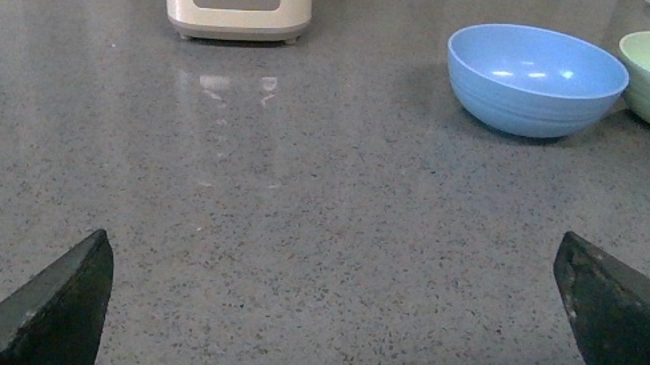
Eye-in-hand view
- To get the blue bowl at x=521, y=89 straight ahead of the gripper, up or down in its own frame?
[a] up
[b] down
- b
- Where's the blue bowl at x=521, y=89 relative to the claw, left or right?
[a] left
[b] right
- b
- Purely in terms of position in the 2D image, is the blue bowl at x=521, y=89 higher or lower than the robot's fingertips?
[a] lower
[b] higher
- b
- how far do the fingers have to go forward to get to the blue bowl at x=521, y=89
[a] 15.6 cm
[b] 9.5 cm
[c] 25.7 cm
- c
